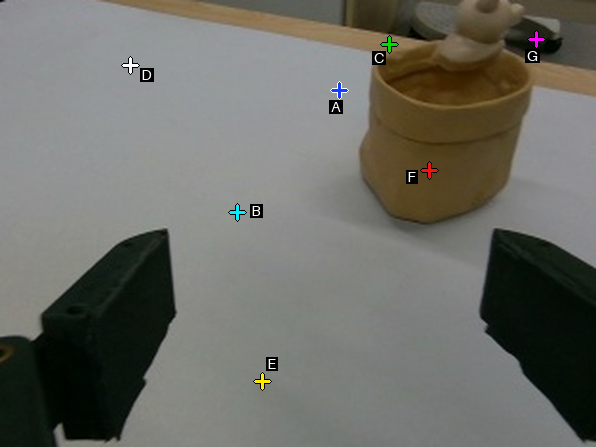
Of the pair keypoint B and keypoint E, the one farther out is keypoint B.
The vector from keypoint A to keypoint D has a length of 19.9 cm.
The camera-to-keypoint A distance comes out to 33.9 cm.
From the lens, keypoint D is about 38.1 cm away.
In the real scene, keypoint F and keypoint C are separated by 28.0 cm, point to point.
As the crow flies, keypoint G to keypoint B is 186.3 cm.
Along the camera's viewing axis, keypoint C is 42.9 cm out.
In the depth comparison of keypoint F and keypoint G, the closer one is keypoint F.
